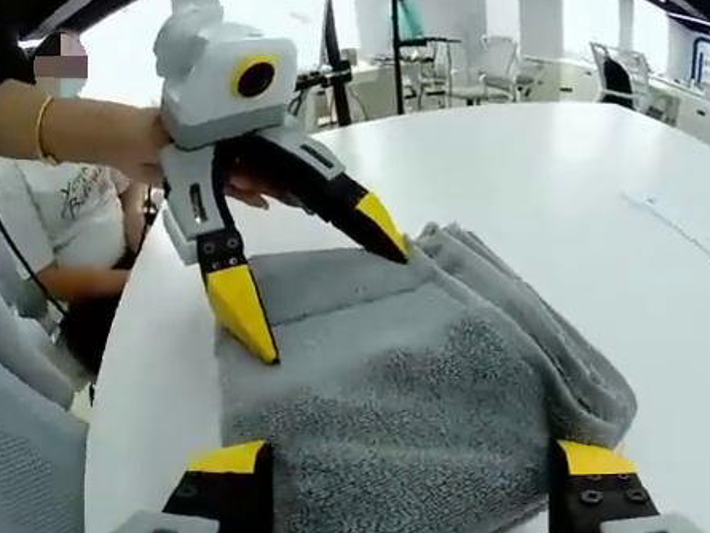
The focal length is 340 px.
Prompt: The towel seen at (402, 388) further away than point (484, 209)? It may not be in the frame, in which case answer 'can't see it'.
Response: no

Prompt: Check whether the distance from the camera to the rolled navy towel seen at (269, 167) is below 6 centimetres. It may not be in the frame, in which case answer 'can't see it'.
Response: can't see it

